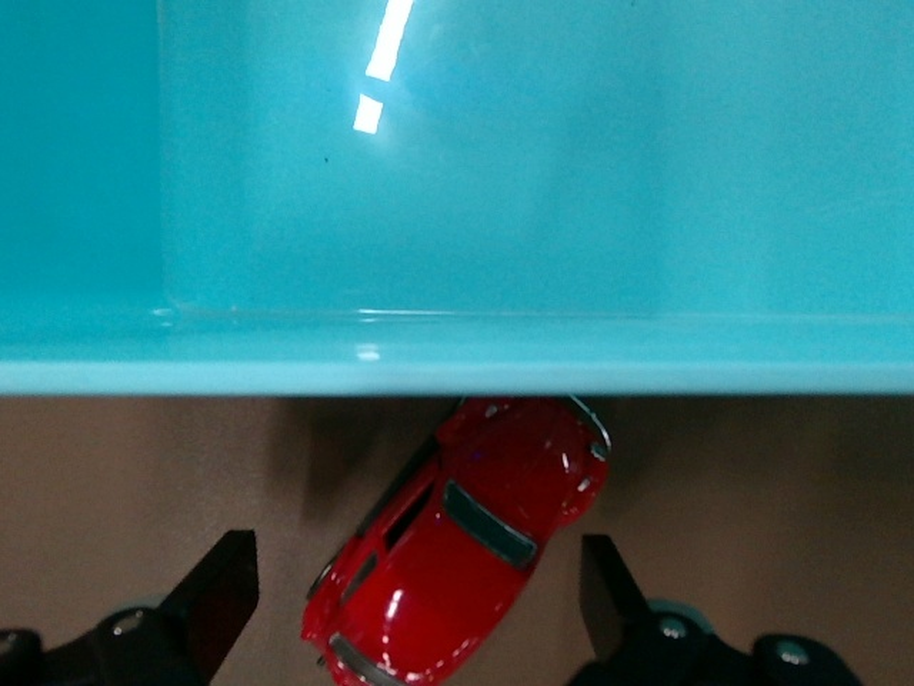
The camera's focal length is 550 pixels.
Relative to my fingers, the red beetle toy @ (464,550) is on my right.
